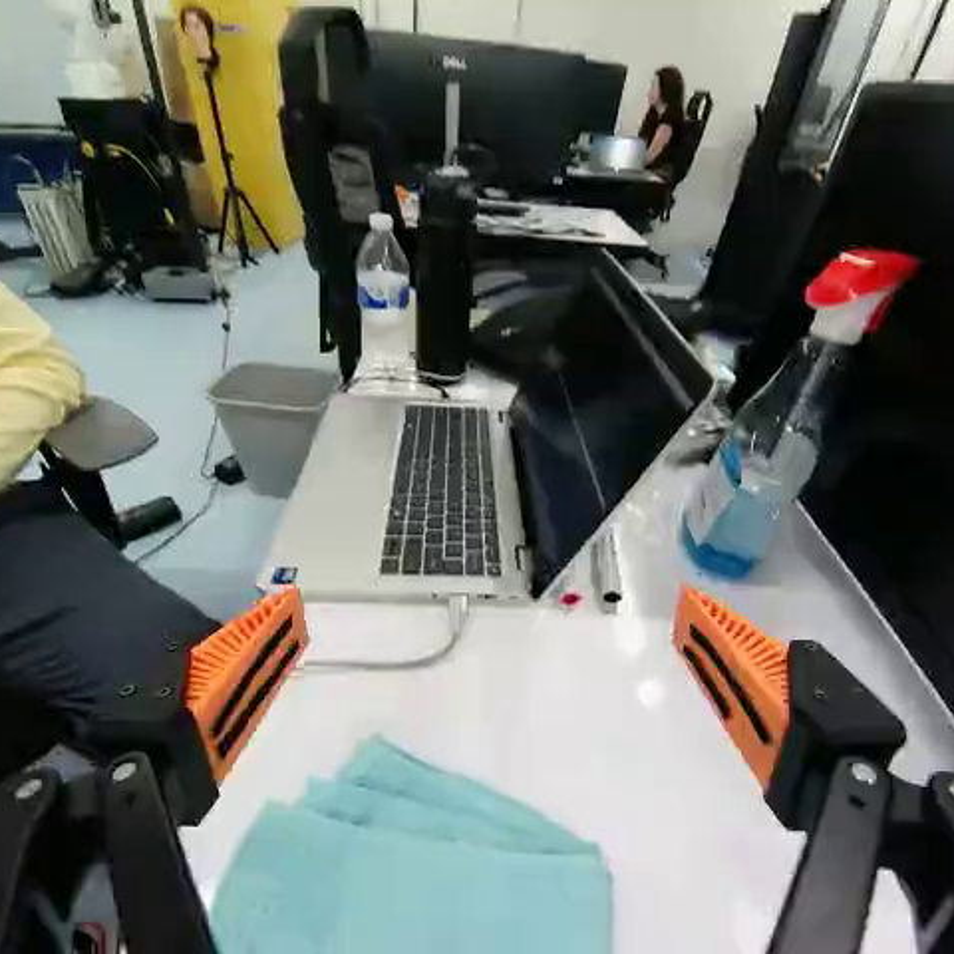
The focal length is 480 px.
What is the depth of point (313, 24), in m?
0.88
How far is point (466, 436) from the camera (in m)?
0.56
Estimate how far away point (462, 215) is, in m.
0.55
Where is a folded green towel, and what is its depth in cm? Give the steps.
Location: (424, 885)
Opposite edges: (239, 845), (595, 845)
Apparent size = 595 - 239 = 356 px
Actual size ≈ 18.9 cm
Distance = focal length × actual size / apparent size = 480 × 18.9 / 356 = 25.5 cm
